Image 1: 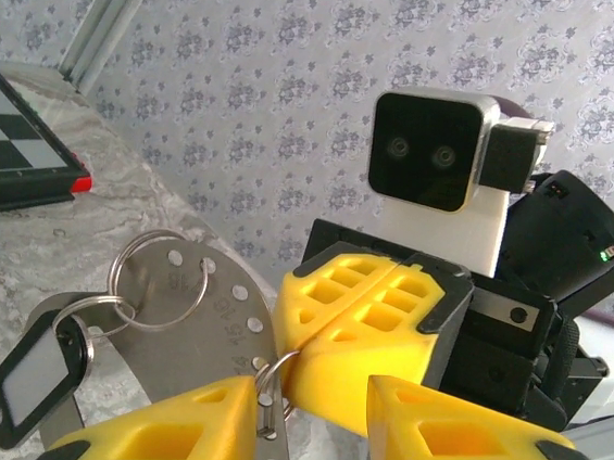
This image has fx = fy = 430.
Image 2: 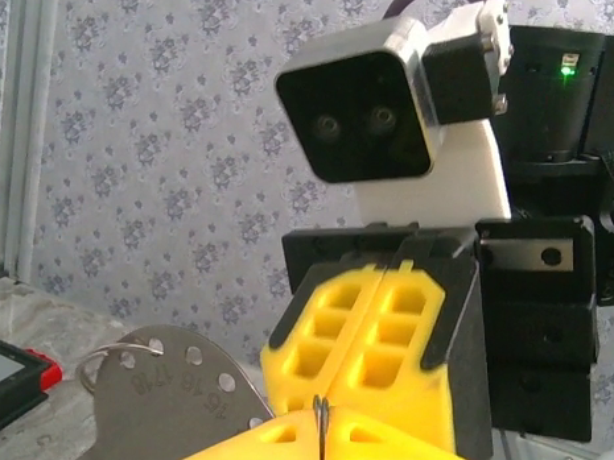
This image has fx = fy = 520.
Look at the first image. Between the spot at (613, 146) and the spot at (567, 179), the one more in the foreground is the spot at (567, 179).
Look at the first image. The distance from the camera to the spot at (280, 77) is 0.667 m.
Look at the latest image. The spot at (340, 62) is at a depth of 0.144 m.
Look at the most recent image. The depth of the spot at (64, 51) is 0.729 m.
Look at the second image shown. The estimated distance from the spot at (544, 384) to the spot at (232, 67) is 0.616 m.
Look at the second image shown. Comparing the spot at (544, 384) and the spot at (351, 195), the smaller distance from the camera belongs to the spot at (544, 384).
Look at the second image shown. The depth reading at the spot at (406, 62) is 0.137 m.
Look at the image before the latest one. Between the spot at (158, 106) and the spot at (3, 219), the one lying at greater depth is the spot at (158, 106).
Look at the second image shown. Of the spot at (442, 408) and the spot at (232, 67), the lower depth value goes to the spot at (442, 408).
